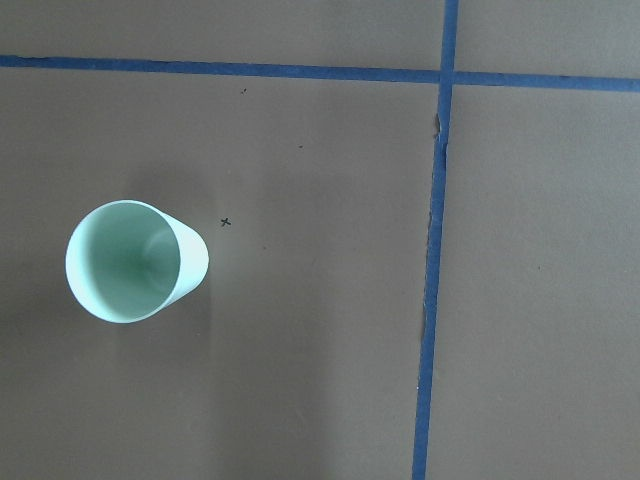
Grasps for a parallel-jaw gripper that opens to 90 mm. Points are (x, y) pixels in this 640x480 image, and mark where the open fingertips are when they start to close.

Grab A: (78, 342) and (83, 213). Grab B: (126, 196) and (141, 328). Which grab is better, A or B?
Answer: B

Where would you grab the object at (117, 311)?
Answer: [[138, 194], [144, 327]]

